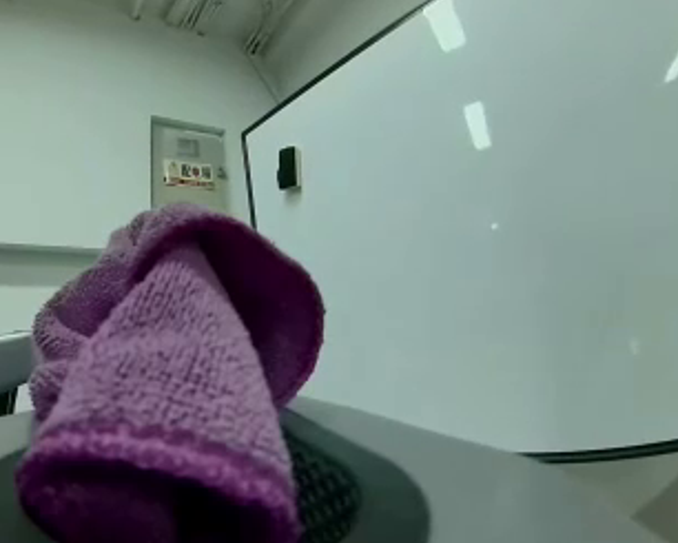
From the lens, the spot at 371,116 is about 748 mm away.
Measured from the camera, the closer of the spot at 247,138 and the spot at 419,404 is the spot at 419,404.
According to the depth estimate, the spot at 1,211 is 858 mm from the camera.
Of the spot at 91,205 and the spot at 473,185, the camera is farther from the spot at 91,205.
